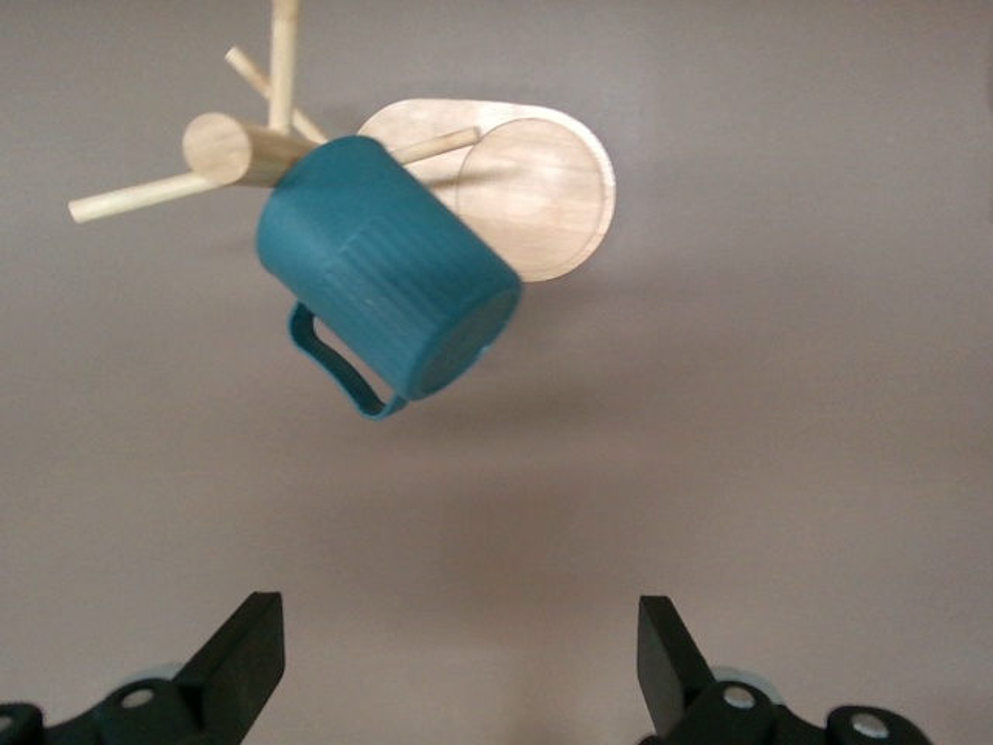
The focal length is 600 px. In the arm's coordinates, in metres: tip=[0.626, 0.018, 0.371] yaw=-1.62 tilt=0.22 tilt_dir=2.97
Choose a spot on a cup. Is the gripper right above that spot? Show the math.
Cup: at (390, 289)
Where the gripper would land: (501, 317)
Offset right in the picture ≈ -0.036 m
Offset up in the picture ≈ 0.071 m
Picture right, in the arm's axes = (cos(yaw), sin(yaw)) = (cos(-1.62), sin(-1.62)) = (-0.049, -0.999)
Picture up, in the arm's axes = (-sin(yaw), cos(yaw)) = (0.999, -0.049)
Move = offset right × picture right + offset up × picture up = -0.036 × (-0.049, -0.999) + 0.071 × (0.999, -0.049) = (0.073, 0.032) m
New position = tip + move = (0.626, 0.018) + (0.073, 0.032) = (0.699, 0.050) m
Length of the move = √(0.073² + 0.032²) = 0.080 m
Lined up (within 0.02 m)? 0.080 ≥ 0.02, so no
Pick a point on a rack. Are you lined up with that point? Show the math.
Rack: at (512, 187)
Where the gripper would land: (501, 317)
Offset right in the picture ≈ 0.011 m
Offset up in the picture ≈ 0.110 m
Picture right, in the arm's axes = (cos(yaw), sin(yaw)) = (cos(-1.62), sin(-1.62)) = (-0.049, -0.999)
Picture up, in the arm's axes = (-sin(yaw), cos(yaw)) = (0.999, -0.049)
Move = offset right × picture right + offset up × picture up = 0.011 × (-0.049, -0.999) + 0.110 × (0.999, -0.049) = (0.109, -0.016) m
New position = tip + move = (0.626, 0.018) + (0.109, -0.016) = (0.735, 0.002) m
Length of the move = √(0.109² + (-0.016)²) = 0.110 m
Lined up (within 0.02 m)? 0.110 ≥ 0.02, so no
